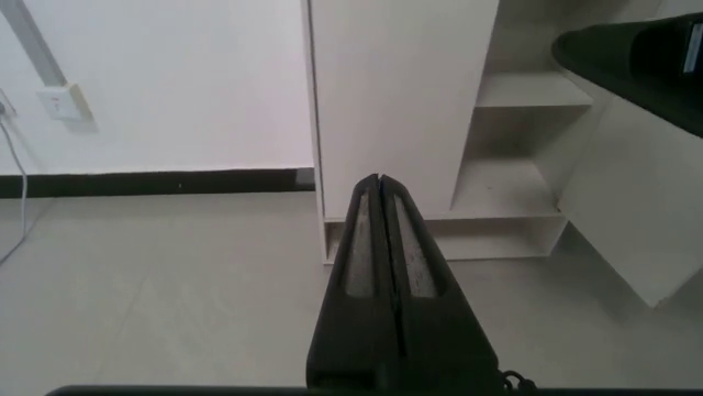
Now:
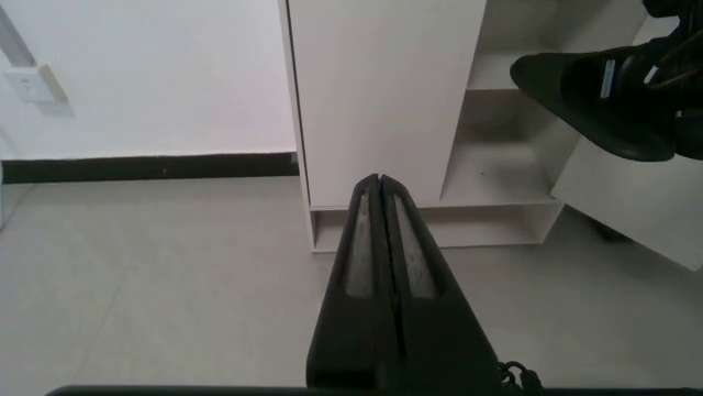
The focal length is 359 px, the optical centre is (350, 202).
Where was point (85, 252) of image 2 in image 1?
[103, 263]
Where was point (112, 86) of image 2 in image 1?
[136, 104]
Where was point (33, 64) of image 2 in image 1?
[64, 83]
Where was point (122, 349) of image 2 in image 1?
[139, 357]
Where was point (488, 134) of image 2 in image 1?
[494, 151]
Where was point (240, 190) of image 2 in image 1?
[253, 205]
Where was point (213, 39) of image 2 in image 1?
[234, 60]
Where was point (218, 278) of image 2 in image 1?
[232, 289]
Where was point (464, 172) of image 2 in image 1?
[472, 186]
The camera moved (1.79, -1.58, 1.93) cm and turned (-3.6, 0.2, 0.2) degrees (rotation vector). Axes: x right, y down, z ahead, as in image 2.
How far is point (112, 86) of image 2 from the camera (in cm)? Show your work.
In image 1: (136, 104)
Lens distortion: small
Corrected for the turn = (136, 104) rotated by (3.6, -0.2, -0.2) degrees = (130, 80)
Disparity in x = 130 - 112 = 18 px
Pixels from centre = 130 - 350 = -220 px
Depth = (focal length * move right - pixels from centre * move ahead) / disparity = (359 * 1.79 - (-220) * 1.93) / 18 = (642.61 - (-424.6)) / 18 = 1067.21 / 18 = 59.3 cm
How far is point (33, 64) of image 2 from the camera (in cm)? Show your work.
In image 1: (64, 83)
Lens distortion: small
Corrected for the turn = (64, 83) rotated by (3.6, -0.2, -0.2) degrees = (55, 58)
Disparity in x = 55 - 33 = 22 px
Pixels from centre = 55 - 350 = -295 px
Depth = (focal length * move right - pixels from centre * move ahead) / disparity = (359 * 1.79 - (-295) * 1.93) / 22 = (642.61 - (-569.35)) / 22 = 1211.96 / 22 = 55.1 cm
